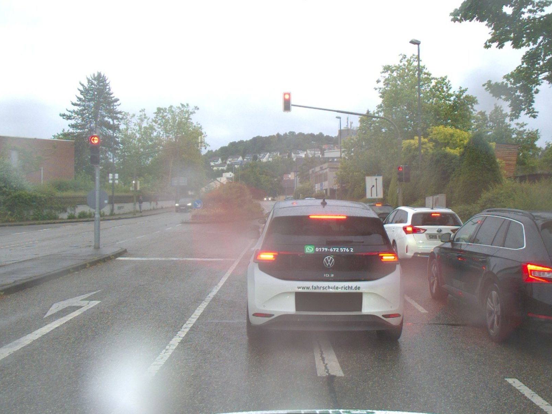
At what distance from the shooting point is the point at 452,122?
5534 cm

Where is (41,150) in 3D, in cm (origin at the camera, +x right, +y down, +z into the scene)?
(-3212, -740, 7801)

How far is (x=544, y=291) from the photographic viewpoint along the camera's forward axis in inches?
219

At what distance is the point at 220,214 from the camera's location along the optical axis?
36.4 m

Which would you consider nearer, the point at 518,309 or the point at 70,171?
the point at 518,309

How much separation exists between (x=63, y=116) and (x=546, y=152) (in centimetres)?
7033

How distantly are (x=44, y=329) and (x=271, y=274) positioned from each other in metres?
2.99

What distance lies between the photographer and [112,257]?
14.7 meters

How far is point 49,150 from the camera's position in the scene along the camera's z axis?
78557 mm

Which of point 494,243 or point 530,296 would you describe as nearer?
point 530,296

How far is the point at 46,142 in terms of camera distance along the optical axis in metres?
78.3

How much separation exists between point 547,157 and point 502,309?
66.3ft

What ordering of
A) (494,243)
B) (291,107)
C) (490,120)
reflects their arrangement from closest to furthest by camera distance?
1. (494,243)
2. (291,107)
3. (490,120)

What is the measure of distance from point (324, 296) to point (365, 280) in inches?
18.0

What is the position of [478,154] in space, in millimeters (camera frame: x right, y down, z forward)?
(9473, -2364, 25639)

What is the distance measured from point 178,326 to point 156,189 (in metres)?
66.3

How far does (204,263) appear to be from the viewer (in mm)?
14193

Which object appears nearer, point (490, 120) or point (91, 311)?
point (91, 311)

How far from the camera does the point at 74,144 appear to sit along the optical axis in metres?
78.8

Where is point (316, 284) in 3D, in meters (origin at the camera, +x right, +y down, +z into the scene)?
(0.42, 0.76, 5.69)

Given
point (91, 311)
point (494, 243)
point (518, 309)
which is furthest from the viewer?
point (91, 311)

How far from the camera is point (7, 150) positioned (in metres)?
75.7

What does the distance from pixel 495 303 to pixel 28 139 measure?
79954mm
